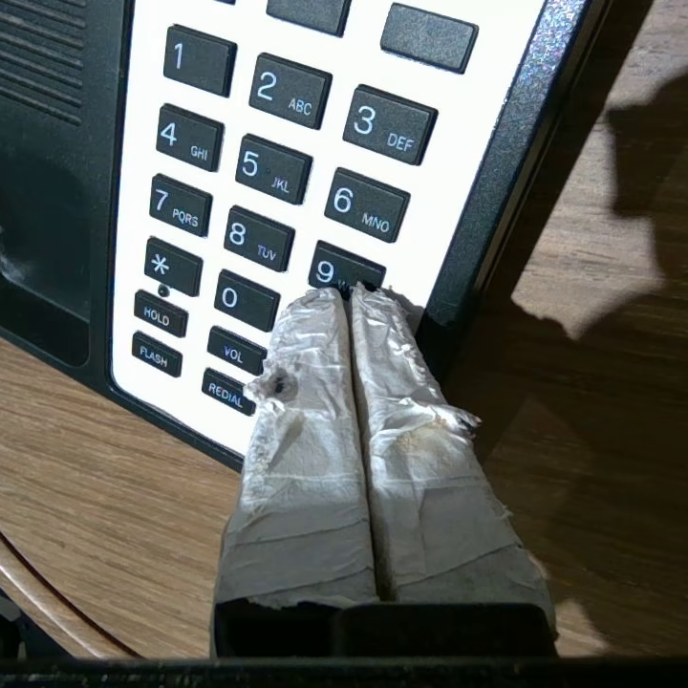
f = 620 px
Figure out the length of the keys near [270, 182]. [centimeters]
It's 1.4 cm long.
